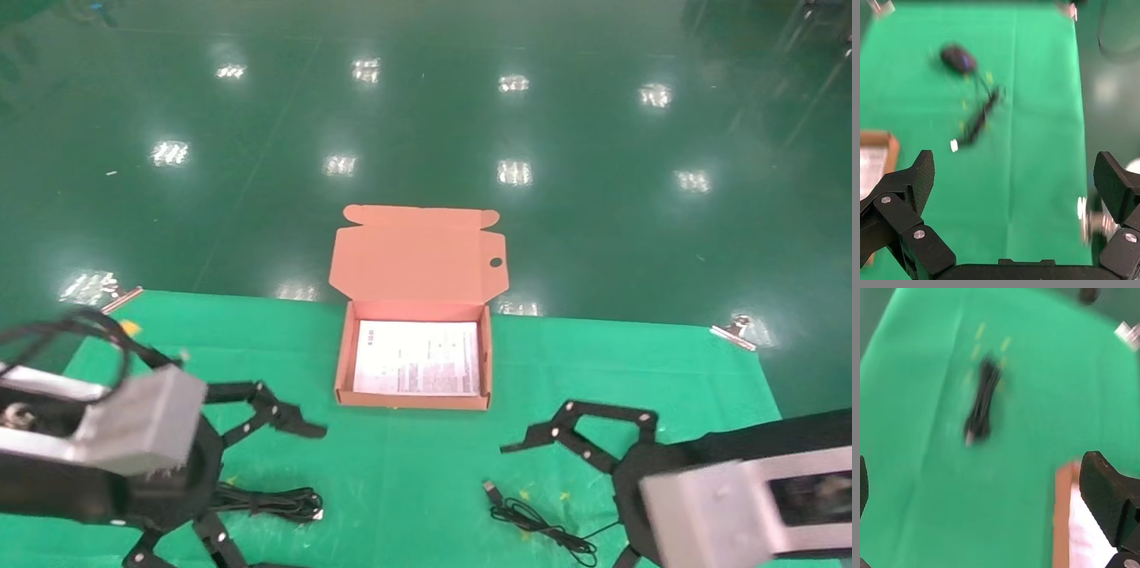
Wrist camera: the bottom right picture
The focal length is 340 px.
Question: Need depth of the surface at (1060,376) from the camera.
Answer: 69.1 centimeters

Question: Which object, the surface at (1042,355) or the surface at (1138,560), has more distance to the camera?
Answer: the surface at (1042,355)

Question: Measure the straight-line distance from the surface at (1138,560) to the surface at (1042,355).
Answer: 63.6 centimeters

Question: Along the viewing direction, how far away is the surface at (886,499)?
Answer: 43.9 centimeters

